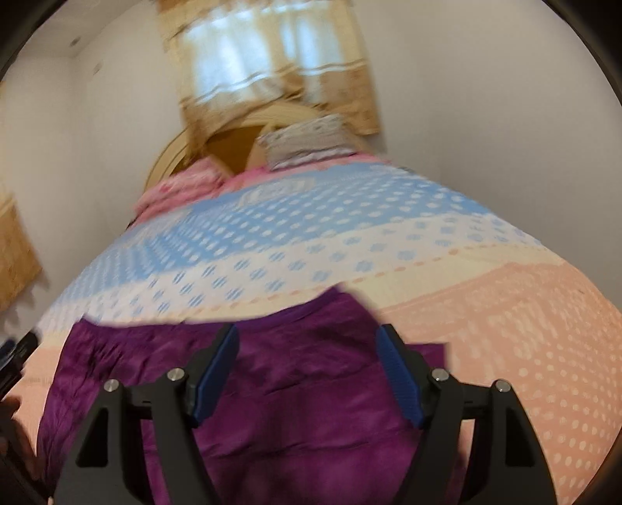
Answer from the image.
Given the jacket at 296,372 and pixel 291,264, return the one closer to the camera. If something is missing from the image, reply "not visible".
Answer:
jacket at 296,372
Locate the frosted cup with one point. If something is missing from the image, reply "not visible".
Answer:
not visible
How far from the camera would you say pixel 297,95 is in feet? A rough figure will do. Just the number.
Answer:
4
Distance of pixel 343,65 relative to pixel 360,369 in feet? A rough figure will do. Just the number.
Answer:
6
